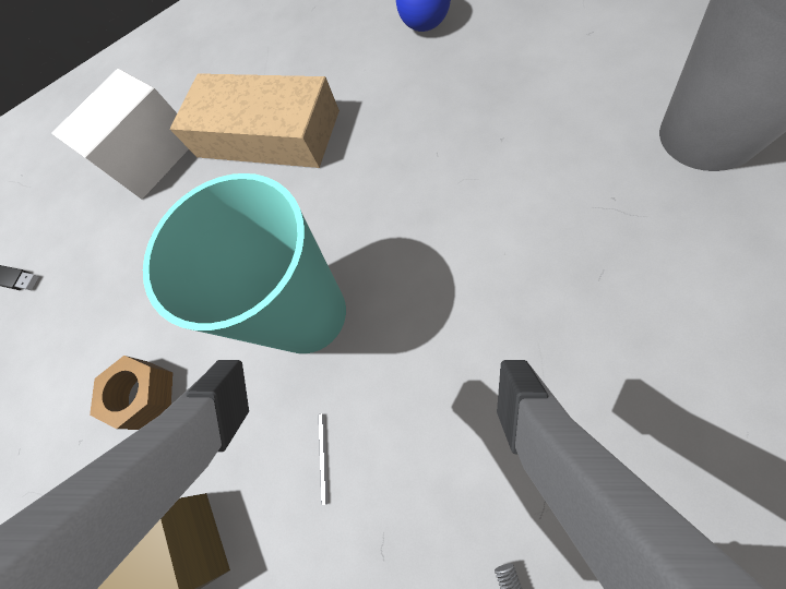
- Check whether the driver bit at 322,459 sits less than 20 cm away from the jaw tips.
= yes
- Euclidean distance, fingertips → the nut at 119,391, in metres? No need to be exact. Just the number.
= 0.22
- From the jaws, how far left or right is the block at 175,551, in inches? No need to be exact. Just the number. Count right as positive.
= -4
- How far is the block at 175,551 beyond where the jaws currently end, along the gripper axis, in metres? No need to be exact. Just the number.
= 0.03
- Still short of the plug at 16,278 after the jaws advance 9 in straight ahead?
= no
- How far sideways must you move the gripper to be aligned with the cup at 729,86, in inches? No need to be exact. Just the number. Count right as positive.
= 7
